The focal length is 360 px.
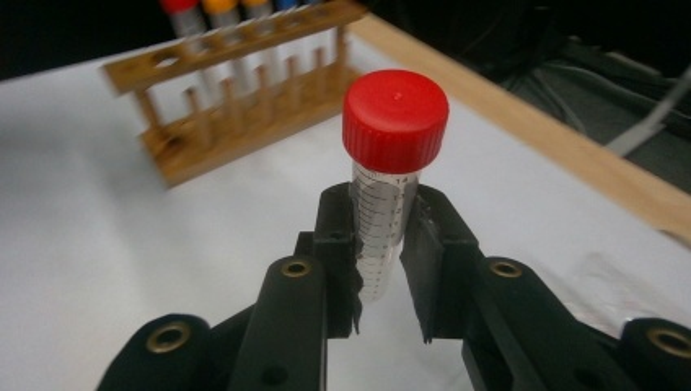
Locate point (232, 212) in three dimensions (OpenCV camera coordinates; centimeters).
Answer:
(-9.1, 1.4, 28.8)

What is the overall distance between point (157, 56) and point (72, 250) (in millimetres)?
161

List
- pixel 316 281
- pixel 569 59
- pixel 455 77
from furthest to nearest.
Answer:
pixel 569 59, pixel 455 77, pixel 316 281

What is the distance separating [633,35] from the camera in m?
1.694

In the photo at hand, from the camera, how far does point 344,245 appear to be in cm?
7.4

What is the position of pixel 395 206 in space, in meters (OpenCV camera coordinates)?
(0.011, 0.002, 0.079)

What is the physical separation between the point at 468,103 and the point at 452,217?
39.6 centimetres

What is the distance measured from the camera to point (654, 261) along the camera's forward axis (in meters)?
0.275

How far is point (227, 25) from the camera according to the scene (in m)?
0.286

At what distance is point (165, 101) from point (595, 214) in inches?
16.97

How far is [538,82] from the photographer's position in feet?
5.316

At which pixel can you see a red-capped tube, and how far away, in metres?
[390, 184], 0.071 metres

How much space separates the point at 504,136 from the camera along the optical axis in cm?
36.6

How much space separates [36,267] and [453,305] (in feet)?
0.976

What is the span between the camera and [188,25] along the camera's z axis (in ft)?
0.869

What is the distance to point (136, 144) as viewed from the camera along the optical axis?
0.334 m

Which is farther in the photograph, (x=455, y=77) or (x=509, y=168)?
(x=455, y=77)

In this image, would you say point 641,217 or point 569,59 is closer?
point 641,217
